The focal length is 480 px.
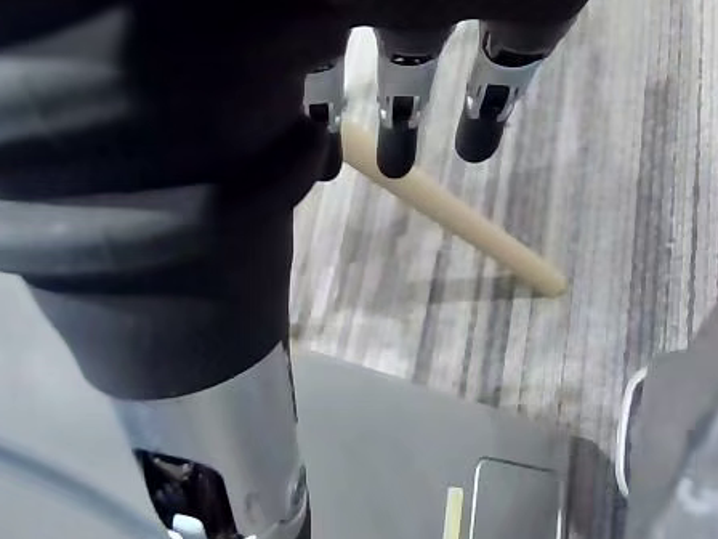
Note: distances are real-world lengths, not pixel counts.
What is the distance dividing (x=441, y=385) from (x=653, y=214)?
0.787ft

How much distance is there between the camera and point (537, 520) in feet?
1.068

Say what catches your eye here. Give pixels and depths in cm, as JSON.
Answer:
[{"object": "beige stick", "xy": [465, 226], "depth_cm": 36.7}]

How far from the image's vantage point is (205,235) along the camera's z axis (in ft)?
0.151

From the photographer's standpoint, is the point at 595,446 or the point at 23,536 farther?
the point at 595,446

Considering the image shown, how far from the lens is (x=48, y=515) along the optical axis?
15.3 cm

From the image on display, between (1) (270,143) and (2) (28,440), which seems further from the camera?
(2) (28,440)

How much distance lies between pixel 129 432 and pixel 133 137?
39mm

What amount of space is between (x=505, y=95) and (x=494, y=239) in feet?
0.793

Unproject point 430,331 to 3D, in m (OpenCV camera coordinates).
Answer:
(0.078, 0.068, 0.537)

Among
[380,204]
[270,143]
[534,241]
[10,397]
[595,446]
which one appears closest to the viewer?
[270,143]

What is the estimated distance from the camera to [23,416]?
0.491 feet

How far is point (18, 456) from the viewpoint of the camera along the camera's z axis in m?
0.148

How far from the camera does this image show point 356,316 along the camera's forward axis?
64.8 cm

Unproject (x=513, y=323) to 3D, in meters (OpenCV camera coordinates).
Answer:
(0.143, 0.050, 0.461)

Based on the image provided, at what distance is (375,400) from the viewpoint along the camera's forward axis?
252 millimetres

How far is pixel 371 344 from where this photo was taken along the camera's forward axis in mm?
606
